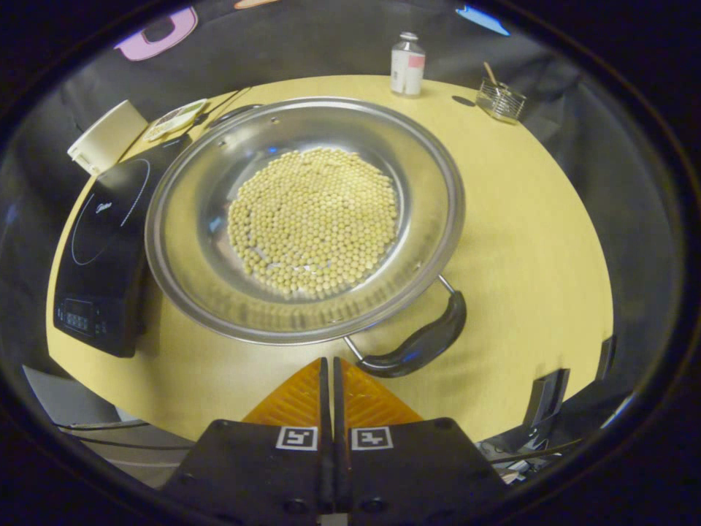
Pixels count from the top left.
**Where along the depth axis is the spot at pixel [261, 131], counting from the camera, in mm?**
About 224 mm from the camera.

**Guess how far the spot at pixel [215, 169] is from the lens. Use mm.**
Around 215 mm.

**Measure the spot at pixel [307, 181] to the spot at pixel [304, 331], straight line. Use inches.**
They're about 7.5 in apart.

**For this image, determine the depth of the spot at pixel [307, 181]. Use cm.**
Roughly 24.8 cm.

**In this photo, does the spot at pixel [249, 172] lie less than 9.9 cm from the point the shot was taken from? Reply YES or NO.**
NO.

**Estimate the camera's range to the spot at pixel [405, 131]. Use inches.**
I'd estimate 8.1 in.

